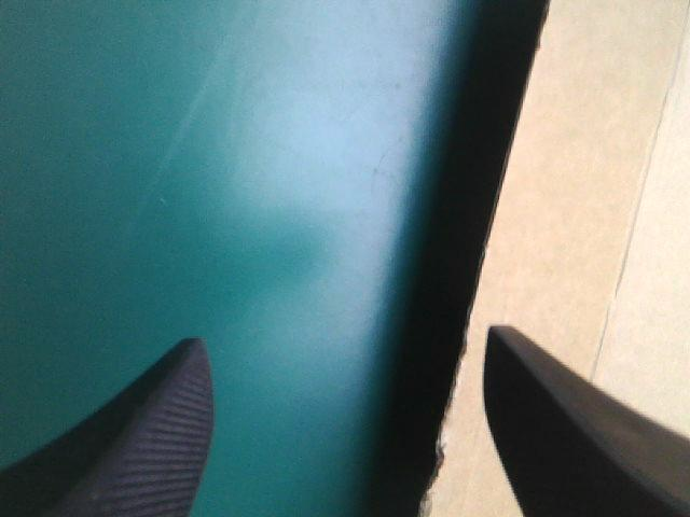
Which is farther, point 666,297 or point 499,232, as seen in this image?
point 666,297

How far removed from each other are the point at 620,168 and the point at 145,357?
0.654 feet

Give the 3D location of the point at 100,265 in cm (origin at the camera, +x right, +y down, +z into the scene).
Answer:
(-8.3, 1.2, 18.6)

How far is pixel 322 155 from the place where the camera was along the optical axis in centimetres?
19.8

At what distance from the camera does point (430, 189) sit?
0.690ft

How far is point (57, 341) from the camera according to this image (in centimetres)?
18.6

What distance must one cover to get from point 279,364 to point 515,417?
12.0cm

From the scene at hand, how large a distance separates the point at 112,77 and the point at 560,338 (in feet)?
0.635

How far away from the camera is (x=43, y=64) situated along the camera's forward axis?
173mm

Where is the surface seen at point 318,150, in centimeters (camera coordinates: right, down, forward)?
(-0.8, -3.0, 19.8)

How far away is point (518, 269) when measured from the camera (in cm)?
19.0

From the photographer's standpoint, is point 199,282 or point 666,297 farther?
point 666,297

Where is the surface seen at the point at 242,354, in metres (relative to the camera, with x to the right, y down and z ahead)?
(-0.037, 0.047, 0.202)

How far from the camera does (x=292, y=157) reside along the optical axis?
0.642ft

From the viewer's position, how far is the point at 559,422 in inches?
3.29

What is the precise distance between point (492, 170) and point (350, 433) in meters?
0.121

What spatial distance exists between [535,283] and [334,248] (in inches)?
3.00

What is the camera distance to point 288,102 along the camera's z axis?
193mm

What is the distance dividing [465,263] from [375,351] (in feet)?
0.168

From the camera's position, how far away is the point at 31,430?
18.8 centimetres
